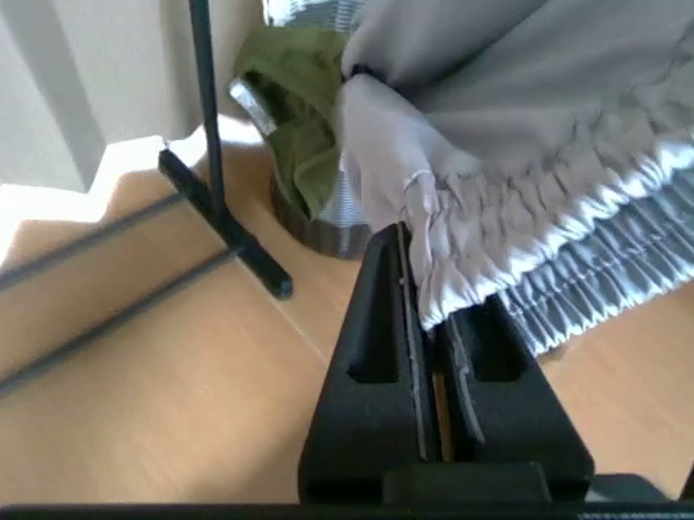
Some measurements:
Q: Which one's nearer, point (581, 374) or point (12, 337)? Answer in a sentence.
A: Point (12, 337) is closest.
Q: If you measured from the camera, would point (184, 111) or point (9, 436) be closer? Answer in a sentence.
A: The nearer one is point (9, 436).
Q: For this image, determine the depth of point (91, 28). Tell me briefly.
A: About 71.0 centimetres from the camera.
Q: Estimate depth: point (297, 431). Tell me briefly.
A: Somewhere near 72.2 centimetres.
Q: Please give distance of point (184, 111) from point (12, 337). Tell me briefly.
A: Estimated: 47.6 centimetres.
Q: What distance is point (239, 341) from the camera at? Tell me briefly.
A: Roughly 78.9 centimetres from the viewpoint.
